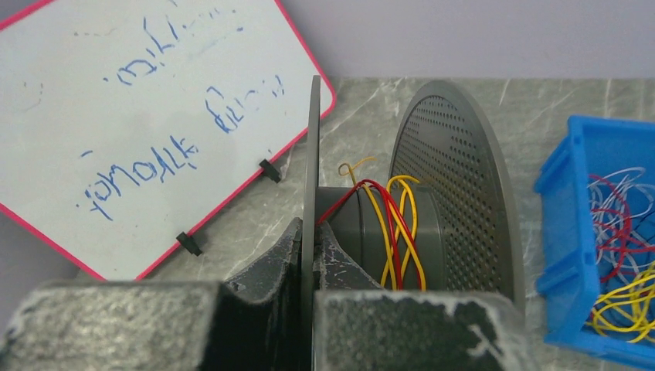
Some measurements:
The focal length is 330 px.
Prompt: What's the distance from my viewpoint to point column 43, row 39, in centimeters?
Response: Approx. 35.3 cm.

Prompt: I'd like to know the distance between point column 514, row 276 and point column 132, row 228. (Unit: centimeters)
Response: Approx. 44.5 cm.

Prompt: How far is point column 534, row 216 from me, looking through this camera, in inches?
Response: Approx. 17.2 in.

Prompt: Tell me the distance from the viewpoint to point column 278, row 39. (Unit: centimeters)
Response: Approx. 47.7 cm.

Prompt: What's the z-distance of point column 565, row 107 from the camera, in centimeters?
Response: Approx. 51.5 cm.

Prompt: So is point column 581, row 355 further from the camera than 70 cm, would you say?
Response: No.

